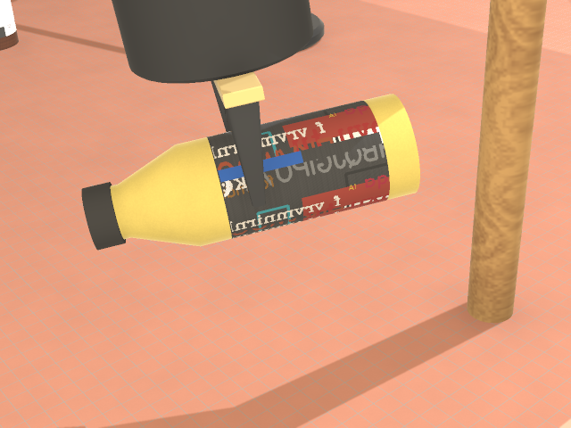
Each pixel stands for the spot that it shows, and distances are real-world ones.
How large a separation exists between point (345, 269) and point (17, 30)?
71.9cm

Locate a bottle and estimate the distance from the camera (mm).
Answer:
(295,178), 380 mm

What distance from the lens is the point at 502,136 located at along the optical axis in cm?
44.9

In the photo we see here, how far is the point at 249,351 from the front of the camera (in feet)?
1.62

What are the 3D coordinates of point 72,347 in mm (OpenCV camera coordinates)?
(-128, 80, 506)

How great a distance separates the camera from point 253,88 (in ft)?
1.06

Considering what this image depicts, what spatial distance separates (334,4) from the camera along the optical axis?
1.14m

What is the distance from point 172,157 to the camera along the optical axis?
384 millimetres

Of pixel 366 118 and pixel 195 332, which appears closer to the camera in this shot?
pixel 366 118

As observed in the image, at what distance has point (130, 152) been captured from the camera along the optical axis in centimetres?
74.8

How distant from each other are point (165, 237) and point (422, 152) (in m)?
0.38

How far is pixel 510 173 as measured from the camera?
459 millimetres

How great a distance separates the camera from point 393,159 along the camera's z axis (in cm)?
38.6

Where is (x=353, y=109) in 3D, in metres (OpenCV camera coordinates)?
(0.032, -0.049, 0.394)

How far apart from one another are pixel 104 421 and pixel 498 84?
0.27 m

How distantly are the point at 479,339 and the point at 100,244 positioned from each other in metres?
0.23

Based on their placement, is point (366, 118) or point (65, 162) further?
point (65, 162)

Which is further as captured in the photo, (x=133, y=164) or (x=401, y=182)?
(x=133, y=164)
